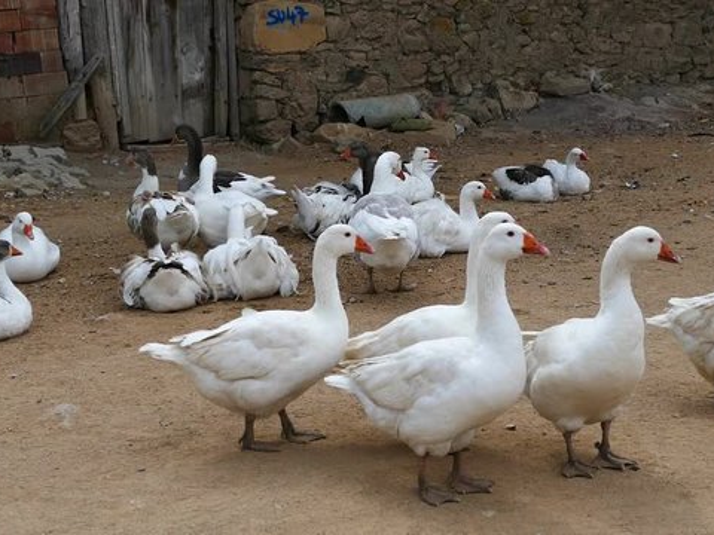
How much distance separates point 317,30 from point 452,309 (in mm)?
8708

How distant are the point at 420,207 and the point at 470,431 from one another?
446 cm

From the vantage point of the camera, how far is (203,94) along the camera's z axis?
14.4 meters

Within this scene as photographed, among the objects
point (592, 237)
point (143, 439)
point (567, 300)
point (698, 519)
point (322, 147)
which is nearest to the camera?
point (698, 519)

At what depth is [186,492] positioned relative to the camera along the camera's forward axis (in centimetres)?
546

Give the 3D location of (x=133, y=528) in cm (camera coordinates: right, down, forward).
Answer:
(-91, 107, 510)

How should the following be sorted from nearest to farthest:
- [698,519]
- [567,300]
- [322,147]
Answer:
[698,519] → [567,300] → [322,147]

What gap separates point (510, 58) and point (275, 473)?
10883 mm

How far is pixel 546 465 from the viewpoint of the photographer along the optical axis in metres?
5.75

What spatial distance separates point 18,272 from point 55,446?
11.2 feet

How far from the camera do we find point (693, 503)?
17.2ft

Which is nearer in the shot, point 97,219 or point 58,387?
point 58,387

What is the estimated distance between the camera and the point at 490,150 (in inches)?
566

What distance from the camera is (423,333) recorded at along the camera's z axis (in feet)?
20.0

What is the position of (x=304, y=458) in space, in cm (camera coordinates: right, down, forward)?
(-25, 90, 583)

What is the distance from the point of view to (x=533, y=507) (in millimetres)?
5240

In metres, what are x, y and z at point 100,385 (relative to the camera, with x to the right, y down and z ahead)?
(-1.43, 0.66, 6.97)

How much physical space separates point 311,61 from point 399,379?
31.1ft

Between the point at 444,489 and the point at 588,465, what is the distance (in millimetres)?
732

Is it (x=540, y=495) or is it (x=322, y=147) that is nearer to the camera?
(x=540, y=495)

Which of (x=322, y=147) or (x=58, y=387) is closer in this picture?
(x=58, y=387)

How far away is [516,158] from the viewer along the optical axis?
45.7ft

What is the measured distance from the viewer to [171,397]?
6766 mm
